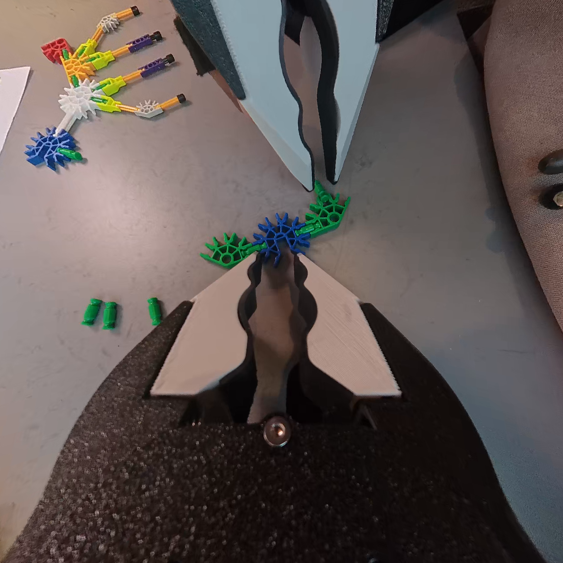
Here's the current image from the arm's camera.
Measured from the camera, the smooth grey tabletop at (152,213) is 6.9 inches away.
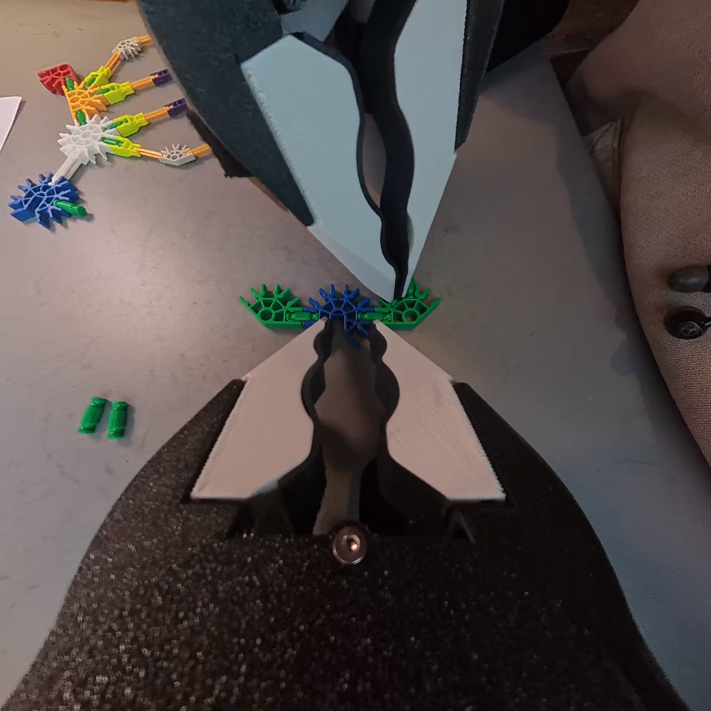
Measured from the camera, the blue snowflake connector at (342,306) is 6.2 inches away.
